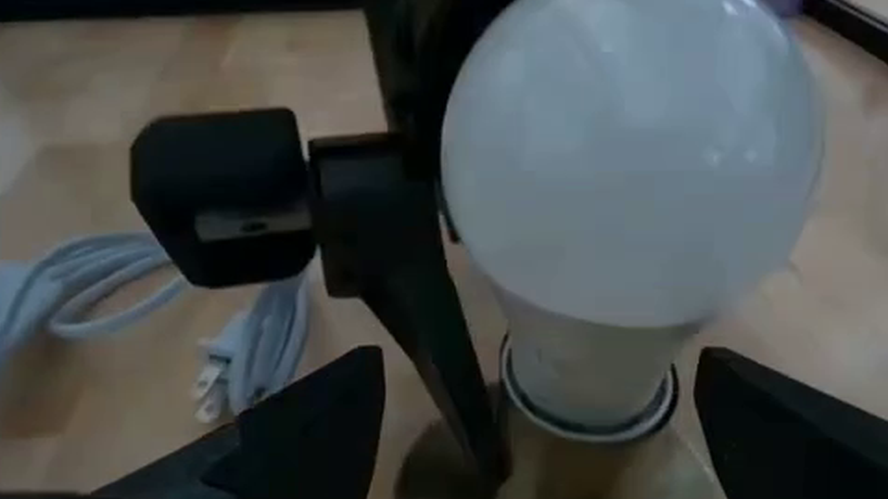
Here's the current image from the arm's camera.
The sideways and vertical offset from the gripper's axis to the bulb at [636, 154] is 1.0 centimetres to the right and 4.2 centimetres up.
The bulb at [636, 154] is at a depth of 7.9 centimetres.
